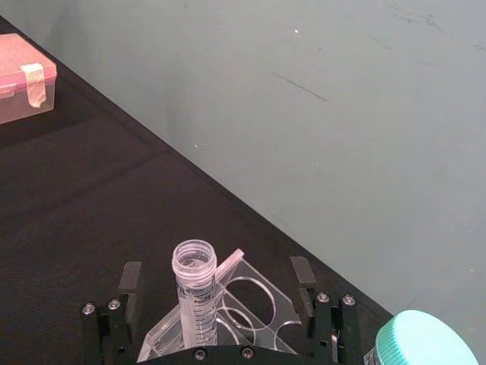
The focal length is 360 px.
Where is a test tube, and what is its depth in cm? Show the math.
Location: (194, 255)
Edge pixels: (177, 294), (214, 294)
Span in the image = 214 - 177 = 37 px
Actual span ≈ 1.5 cm
Distance = focal length × actual span / span in the image = 360 × 1.5 / 37 = 14.6 cm
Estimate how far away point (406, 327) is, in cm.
14.2
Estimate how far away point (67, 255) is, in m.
0.274
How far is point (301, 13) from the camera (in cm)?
60.8
